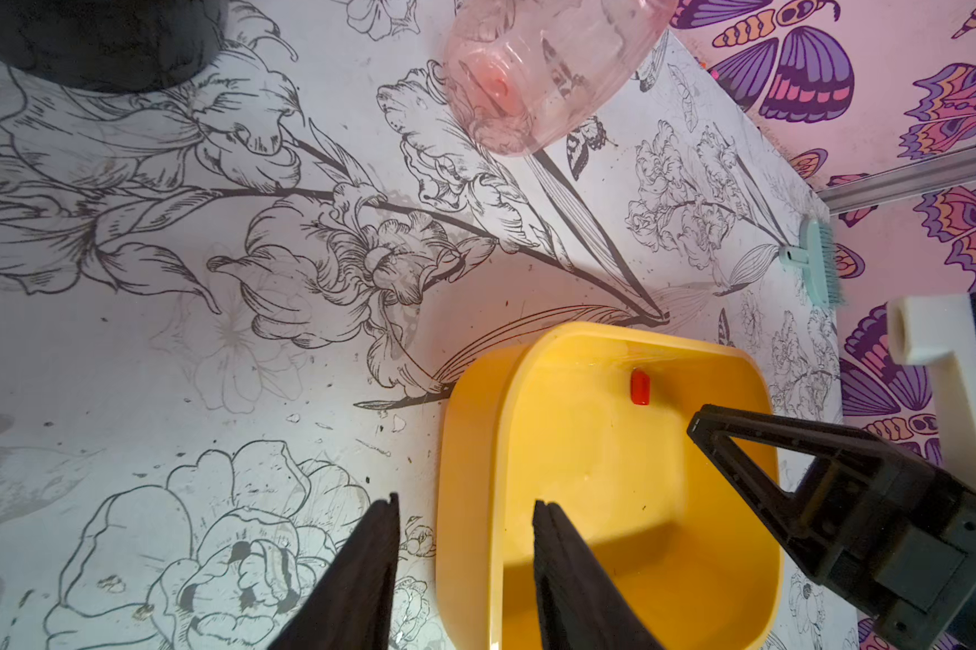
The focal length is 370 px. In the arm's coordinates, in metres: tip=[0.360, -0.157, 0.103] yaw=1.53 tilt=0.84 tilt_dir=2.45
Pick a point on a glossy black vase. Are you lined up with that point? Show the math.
Glossy black vase: pixel (110, 38)
Where the gripper would land if it went straight down: (357, 460)
Error right in the image ≈ -0.094 m
Error up in the image ≈ 0.133 m
Image right, in the arm's axes = (cos(yaw), sin(yaw)) = (cos(1.53), sin(1.53)) = (0.041, 0.999)
Image up, in the arm's axes = (-sin(yaw), cos(yaw)) = (-0.999, 0.041)
Move = error right * image right + error up * image up = -0.094 * (0.041, 0.999) + 0.133 * (-0.999, 0.041) = (-0.137, -0.088) m
Target = tip + move = (0.360, -0.157) + (-0.137, -0.088) = (0.223, -0.245) m
Length of the move = sqrt((-0.137)^2 + (-0.088)^2) = 0.163 m
Lined up (within 0.02 m)? 0.163 >= 0.02, so no
